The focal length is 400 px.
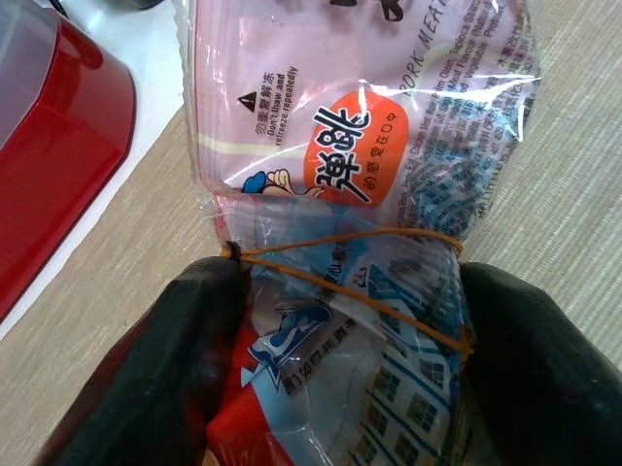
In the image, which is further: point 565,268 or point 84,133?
point 84,133

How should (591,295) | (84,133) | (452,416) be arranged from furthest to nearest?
(84,133) → (591,295) → (452,416)

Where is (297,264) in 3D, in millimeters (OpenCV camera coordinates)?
(-3, 7, 86)

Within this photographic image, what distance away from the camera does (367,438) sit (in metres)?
0.070

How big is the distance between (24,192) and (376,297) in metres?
0.199

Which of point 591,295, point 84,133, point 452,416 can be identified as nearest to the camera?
point 452,416

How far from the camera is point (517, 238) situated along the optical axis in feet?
0.329

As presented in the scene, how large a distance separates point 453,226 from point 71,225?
217 millimetres

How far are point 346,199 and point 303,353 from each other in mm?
32

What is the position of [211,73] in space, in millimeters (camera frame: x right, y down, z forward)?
(-21, -33, 82)

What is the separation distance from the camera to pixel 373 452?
69 millimetres

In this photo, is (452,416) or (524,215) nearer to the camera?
(452,416)

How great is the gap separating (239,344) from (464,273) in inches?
2.06

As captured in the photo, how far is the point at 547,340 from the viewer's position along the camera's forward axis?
62mm

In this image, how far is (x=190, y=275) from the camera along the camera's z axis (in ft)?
0.279

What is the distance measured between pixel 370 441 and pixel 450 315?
0.089 feet

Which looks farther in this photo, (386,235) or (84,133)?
(84,133)

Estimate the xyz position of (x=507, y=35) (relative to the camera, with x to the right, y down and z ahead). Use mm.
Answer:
(36, -37, 72)

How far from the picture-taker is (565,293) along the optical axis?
3.59 inches

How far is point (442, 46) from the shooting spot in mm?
74

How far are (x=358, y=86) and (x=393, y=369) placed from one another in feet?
0.177

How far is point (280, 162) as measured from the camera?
0.270ft

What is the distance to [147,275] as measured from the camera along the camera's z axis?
6.79 inches
